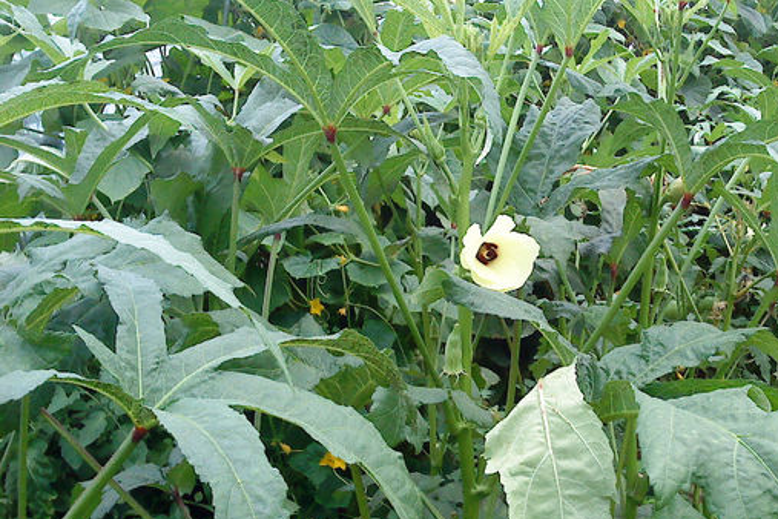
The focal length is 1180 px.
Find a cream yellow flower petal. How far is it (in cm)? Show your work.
Location: (499, 255)
Edge pixels: (462, 247), (533, 263)
Size in pixels = sqrt((533 - 462)^2 + (263 - 247)^2) = 73 px
True size ≈ 7.8 cm
Distance from the camera = focal length * true size / size in pixels = 1180 * 7.8 / 73 = 126.1 cm
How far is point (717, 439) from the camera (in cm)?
105.4
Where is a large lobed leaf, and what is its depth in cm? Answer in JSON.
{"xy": [556, 487], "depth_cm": 103.0}
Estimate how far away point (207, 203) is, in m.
1.538
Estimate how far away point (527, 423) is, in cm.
107.2
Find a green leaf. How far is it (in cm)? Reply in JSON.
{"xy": [246, 518], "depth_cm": 97.0}
